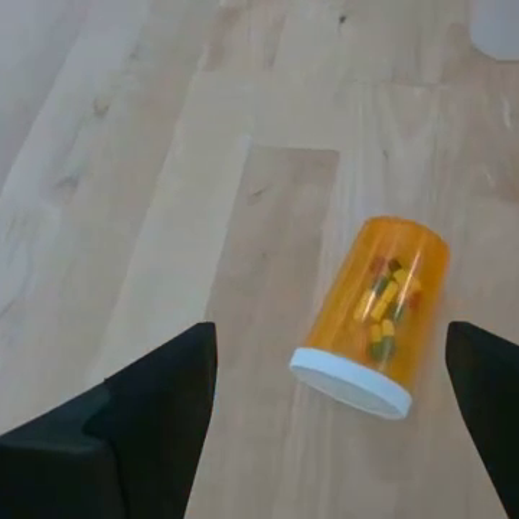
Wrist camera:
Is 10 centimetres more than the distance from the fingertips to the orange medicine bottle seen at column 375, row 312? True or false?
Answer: true
